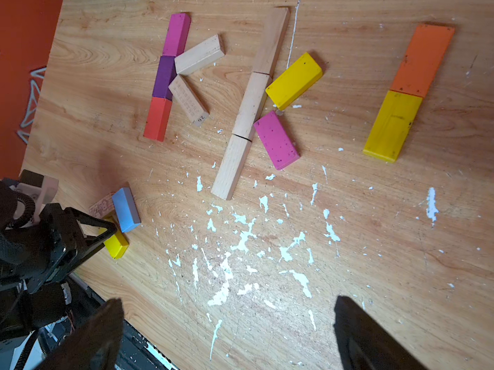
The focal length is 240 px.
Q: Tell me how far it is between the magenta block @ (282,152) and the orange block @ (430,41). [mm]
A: Roughly 163 millimeters.
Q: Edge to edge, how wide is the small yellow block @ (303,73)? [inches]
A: Close to 1.3 inches.
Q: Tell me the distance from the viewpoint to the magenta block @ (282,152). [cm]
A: Roughly 27.0 centimeters.
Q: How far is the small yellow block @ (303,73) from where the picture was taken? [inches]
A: The depth is 10.5 inches.
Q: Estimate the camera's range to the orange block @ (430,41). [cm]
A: It's about 21.7 centimeters away.
